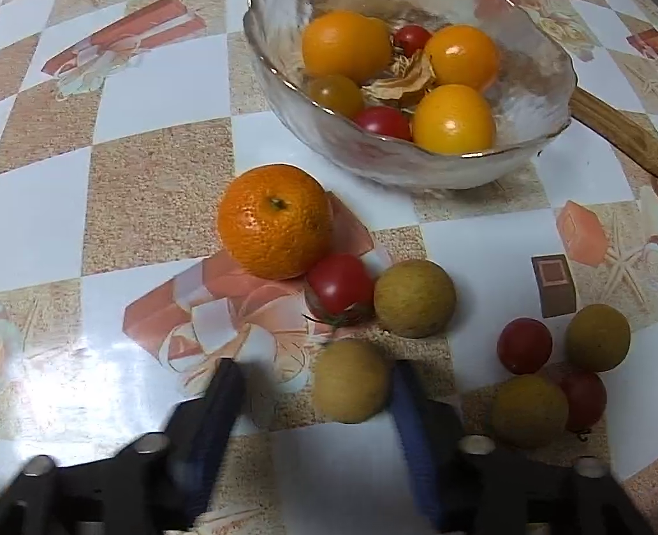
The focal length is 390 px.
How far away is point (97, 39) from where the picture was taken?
17.4cm

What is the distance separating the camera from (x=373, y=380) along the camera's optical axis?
0.110 m

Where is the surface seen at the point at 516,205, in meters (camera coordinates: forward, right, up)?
(0.152, 0.079, 0.026)

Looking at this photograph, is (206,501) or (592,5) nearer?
(206,501)

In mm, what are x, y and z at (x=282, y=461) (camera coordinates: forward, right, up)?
(117, -15, -63)

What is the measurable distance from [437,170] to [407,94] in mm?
48

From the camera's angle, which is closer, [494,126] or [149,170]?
[494,126]

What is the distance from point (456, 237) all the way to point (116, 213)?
134 millimetres

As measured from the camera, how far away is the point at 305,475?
0.115 meters

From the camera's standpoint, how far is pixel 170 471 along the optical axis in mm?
70

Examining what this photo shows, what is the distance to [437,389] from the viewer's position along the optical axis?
0.417 ft

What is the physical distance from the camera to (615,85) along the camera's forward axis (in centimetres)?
19.1

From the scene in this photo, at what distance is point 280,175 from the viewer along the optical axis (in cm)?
11.6

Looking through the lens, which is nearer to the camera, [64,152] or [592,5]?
[64,152]

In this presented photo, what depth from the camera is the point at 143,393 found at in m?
0.120

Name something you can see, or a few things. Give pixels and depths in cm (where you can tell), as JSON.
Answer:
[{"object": "tangerine", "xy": [275, 219], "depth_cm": 11.2}, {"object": "brown longan", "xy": [351, 389], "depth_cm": 10.9}, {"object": "glass bowl", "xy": [535, 87]}]

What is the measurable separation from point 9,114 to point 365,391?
23.1 centimetres

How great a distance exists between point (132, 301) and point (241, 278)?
41mm
